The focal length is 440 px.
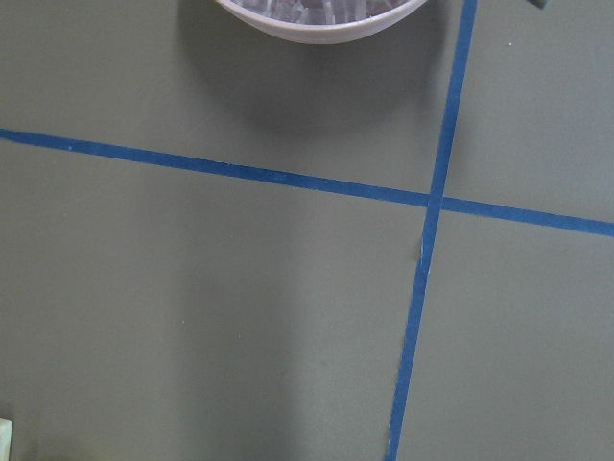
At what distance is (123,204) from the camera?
353mm

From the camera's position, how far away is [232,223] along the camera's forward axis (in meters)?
0.350

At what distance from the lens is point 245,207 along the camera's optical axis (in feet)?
1.145

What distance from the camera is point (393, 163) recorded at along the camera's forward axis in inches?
13.47

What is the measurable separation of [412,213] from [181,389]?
0.231 m

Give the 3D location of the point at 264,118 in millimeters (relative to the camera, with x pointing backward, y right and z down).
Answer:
(-345, -34, -86)

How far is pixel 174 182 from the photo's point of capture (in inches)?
13.80

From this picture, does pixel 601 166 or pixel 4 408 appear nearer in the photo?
pixel 601 166

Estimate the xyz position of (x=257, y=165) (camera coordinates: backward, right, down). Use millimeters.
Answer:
(-347, -40, -50)

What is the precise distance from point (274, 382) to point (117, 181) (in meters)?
0.204

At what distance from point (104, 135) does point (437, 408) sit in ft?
1.117

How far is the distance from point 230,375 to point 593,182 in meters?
0.318

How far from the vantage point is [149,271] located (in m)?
0.355

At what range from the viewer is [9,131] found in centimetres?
35.4

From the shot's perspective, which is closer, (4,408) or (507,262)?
(507,262)

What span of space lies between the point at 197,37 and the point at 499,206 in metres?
0.267

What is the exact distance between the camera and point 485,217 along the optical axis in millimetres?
341

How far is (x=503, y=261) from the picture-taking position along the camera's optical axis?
0.342m

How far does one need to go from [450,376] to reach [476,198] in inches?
5.54

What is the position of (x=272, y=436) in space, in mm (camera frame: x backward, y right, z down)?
(-357, -28, 167)
